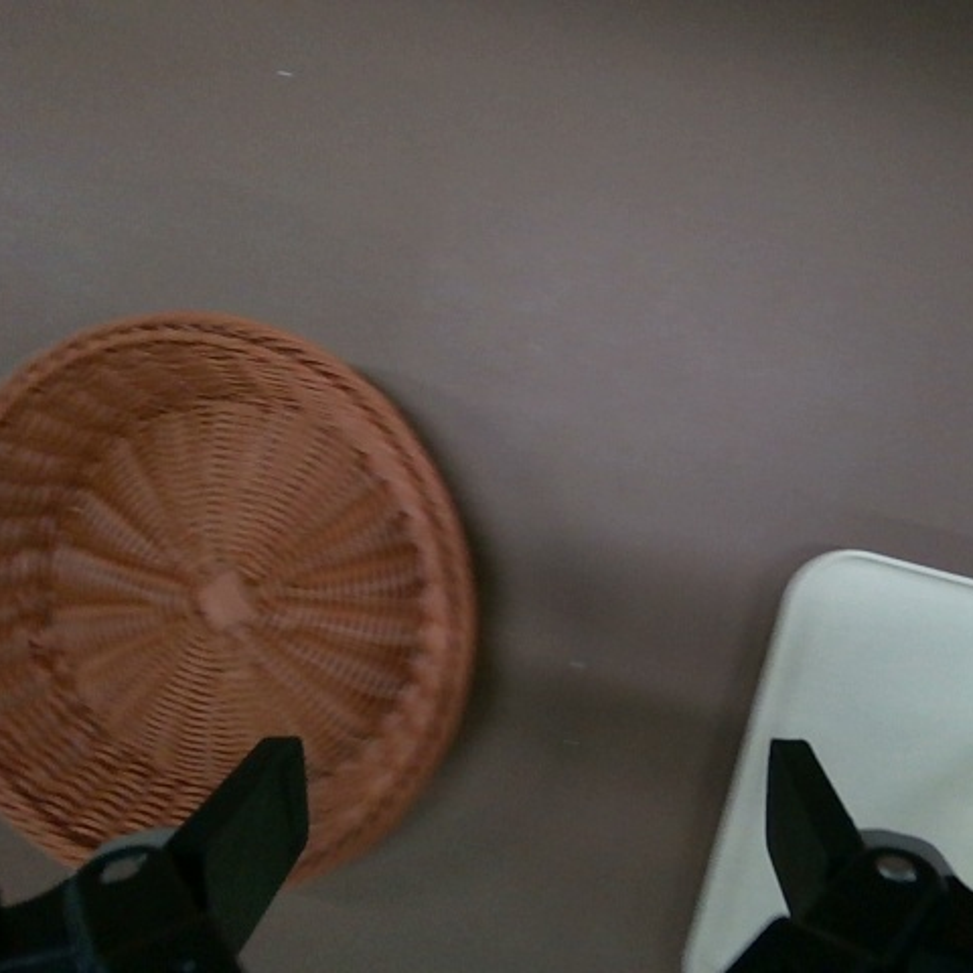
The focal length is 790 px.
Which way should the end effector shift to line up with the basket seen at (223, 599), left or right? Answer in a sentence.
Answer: To center on the basket seen at (223, 599), the arm must translate left.
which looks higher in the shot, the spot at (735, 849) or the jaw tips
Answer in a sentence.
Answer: In the shot, the jaw tips appear higher than the spot at (735, 849).
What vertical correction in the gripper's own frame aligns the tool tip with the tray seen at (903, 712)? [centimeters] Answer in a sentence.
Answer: The up/down offset of the tray seen at (903, 712) from the tool axis, in the gripper frame, is 9.9 centimeters down.
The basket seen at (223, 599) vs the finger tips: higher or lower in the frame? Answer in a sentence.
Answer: The basket seen at (223, 599) is higher in the frame.
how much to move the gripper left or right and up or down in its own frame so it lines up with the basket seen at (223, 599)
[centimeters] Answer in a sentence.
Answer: The in-plane displacement from the gripper axis to the basket seen at (223, 599) amounts to 18.9 centimeters to the left and 4.5 centimeters down.
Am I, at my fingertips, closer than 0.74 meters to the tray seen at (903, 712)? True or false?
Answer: True
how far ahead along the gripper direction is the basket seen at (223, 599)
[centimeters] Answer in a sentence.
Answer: Only counting the approach direction, the basket seen at (223, 599) is forward of the fingertip plane by 25.4 centimeters.
